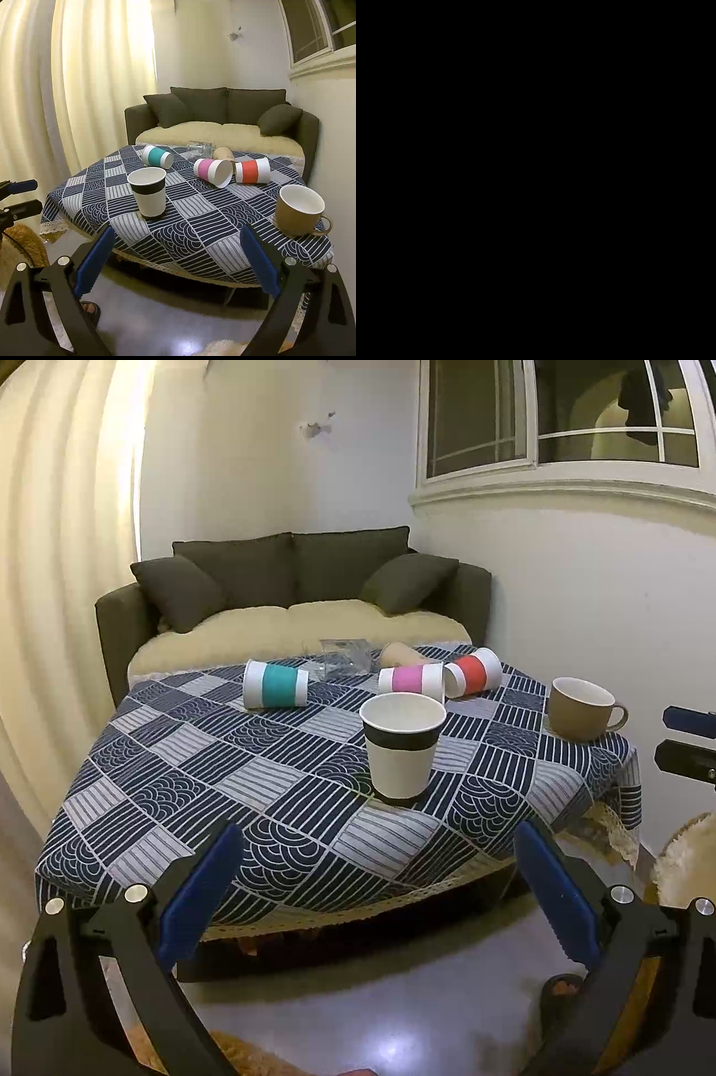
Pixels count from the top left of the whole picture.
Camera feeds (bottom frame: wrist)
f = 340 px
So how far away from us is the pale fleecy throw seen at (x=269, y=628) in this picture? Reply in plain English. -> Looks like 1042 millimeters.
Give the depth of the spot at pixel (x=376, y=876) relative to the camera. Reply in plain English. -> Around 289 millimeters.
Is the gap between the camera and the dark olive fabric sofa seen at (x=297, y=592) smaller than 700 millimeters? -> No.
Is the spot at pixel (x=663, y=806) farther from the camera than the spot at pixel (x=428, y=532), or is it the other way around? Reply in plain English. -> The spot at pixel (x=428, y=532) is further away.
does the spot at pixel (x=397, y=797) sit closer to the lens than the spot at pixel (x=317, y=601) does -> Yes.
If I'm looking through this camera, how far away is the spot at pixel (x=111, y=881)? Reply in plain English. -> Roughly 223 millimeters from the viewpoint.
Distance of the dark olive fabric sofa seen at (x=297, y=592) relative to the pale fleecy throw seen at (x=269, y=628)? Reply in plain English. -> 460 millimeters or so.
